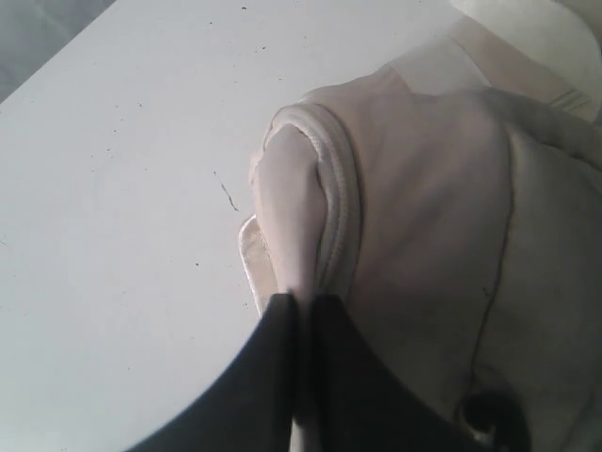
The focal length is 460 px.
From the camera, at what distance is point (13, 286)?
1.428ft

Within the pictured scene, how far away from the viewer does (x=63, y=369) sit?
0.388 metres

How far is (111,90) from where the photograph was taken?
449 mm

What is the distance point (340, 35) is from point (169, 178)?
18.3 centimetres

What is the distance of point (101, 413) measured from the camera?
362 millimetres

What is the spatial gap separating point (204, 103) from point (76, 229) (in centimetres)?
16.4

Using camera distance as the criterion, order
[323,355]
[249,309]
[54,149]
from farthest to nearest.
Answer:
[54,149] > [249,309] > [323,355]

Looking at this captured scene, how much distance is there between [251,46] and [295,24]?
42mm

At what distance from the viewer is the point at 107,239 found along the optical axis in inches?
15.94

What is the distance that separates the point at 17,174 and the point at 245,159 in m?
0.263

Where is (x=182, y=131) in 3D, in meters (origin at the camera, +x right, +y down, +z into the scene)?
(-0.101, -0.064, 0.402)

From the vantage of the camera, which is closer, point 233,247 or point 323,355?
point 323,355

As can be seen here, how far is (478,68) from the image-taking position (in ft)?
0.986

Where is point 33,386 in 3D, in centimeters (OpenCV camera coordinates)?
(-22.5, 15.3, 39.6)

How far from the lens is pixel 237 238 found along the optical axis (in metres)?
0.354

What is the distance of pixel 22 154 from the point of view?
47.7 centimetres

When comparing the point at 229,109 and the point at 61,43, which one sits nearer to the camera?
the point at 229,109

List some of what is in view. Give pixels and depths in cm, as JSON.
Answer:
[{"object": "white table", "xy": [114, 188], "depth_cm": 41.7}]
